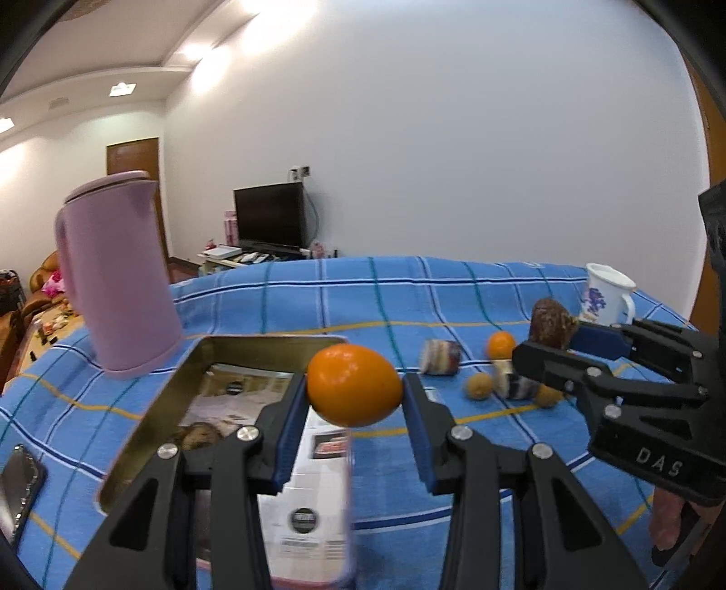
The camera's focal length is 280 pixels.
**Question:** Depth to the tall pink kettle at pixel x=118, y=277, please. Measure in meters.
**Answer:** 0.211

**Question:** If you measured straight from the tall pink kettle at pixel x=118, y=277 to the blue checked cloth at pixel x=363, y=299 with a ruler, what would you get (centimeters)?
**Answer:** 30.5

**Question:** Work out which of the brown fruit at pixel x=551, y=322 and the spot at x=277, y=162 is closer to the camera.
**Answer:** brown fruit at pixel x=551, y=322

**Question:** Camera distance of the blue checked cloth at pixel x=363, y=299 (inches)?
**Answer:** 14.5

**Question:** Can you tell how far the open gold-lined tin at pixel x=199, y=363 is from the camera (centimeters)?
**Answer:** 23.5

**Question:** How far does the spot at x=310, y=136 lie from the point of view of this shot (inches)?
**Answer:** 61.5

